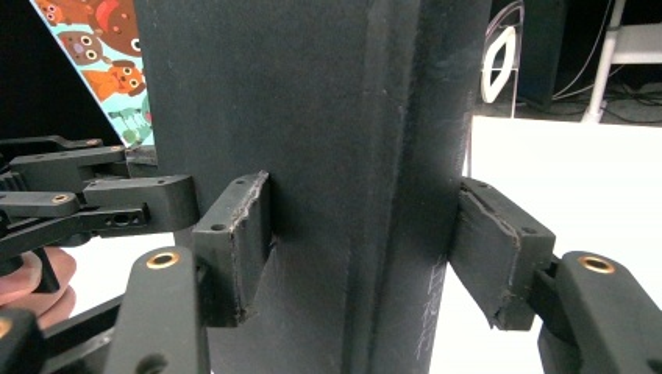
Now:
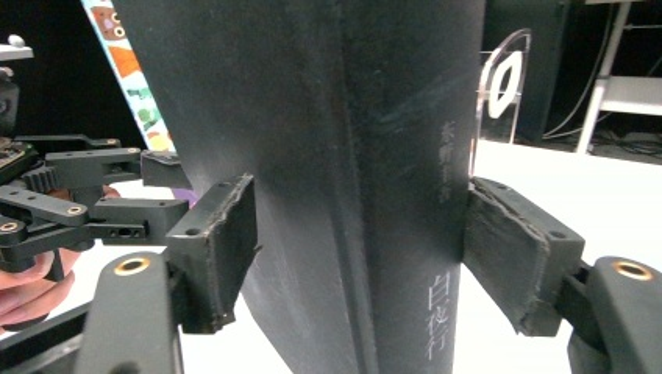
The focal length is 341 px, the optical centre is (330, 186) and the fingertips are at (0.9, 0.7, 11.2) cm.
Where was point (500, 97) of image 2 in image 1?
[494, 79]
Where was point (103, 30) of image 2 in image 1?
[74, 55]
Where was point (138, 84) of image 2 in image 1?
[119, 106]
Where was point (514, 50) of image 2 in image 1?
[508, 25]
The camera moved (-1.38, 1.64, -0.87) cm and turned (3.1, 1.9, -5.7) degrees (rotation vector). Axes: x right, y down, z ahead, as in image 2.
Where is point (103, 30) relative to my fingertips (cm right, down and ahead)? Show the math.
In image 1: (74, 55)
Lens distortion: small
Without the rotation = (74, 55) rotated by (-3.1, -1.9, 5.7) degrees = (75, 48)
Parallax in x = 75 - 103 = -28 px
Pixels from centre = 75 - 330 = -255 px
Depth = (focal length * move right - pixels from centre * move ahead) / parallax = (341 * (-1.38) - (-255) * (-0.87)) / (-28) = (-470.58 - 221.85) / (-28) = -692.43 / (-28) = 24.7 cm
Right of the camera: about -16.6 cm
Down from the camera: about -11.5 cm
Offset = (right, down, depth) - fingertips = (-16.6, -11.5, 24.7) - (0.9, 0.7, 11.2) = (-17.5, -12.2, 13.5) cm
Between the fingers? no
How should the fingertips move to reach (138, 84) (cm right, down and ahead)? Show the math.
In image 1: (119, 106)
Lens distortion: small
Without the rotation = (119, 106) rotated by (-3.1, -1.9, 5.7) degrees = (114, 103)
Parallax in x = 114 - 138 = -24 px
Pixels from centre = 114 - 330 = -216 px
Depth = (focal length * move right - pixels from centre * move ahead) / parallax = (341 * (-1.38) - (-216) * (-0.87)) / (-24) = (-470.58 - 187.92) / (-24) = -658.5 / (-24) = 27.4 cm
Right of the camera: about -15.6 cm
Down from the camera: about -8.3 cm
Offset = (right, down, depth) - fingertips = (-15.6, -8.3, 27.4) - (0.9, 0.7, 11.2) = (-16.5, -9.0, 16.2) cm
Between the fingers? no
